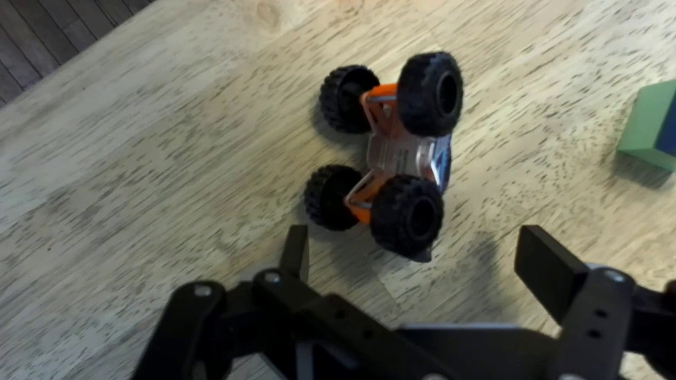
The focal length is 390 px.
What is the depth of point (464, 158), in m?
0.176
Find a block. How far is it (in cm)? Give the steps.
Pixel: (647, 124)
Opposite edges: (646, 86), (646, 161)
Span in pixels = 161 − 86 = 75 px
Physical span ≈ 3.4 cm
Depth = focal length × physical span ÷ span in pixels = 390 × 3.4 ÷ 75 = 17.7 cm
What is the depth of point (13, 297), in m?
0.163
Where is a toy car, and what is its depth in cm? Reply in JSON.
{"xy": [388, 150], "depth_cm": 15.0}
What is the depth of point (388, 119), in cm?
14.7
